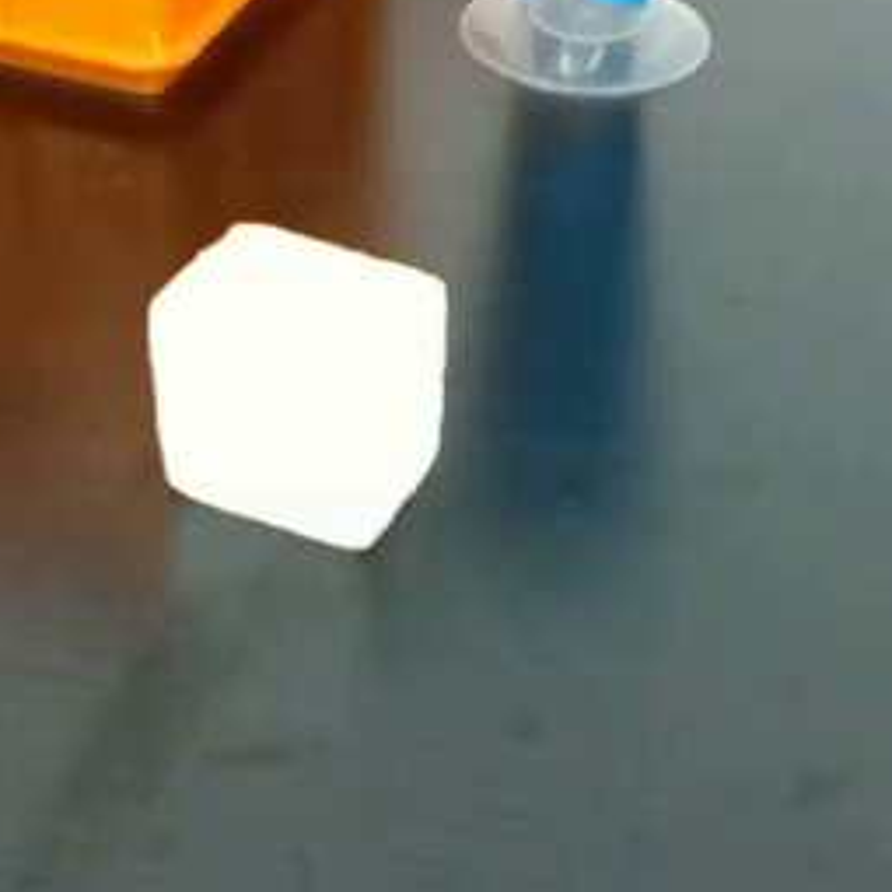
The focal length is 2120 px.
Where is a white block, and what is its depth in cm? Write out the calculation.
Location: (299, 348)
Edge pixels: (152, 341), (440, 427)
Apparent size = sqrt((440 - 152)^2 + (427 - 341)^2) = 301 px
Actual size ≈ 4.7 cm
Depth = focal length * actual size / apparent size = 2120 * 4.7 / 301 = 33.1 cm
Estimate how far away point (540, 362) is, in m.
0.377
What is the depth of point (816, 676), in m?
0.321
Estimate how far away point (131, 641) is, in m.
0.312
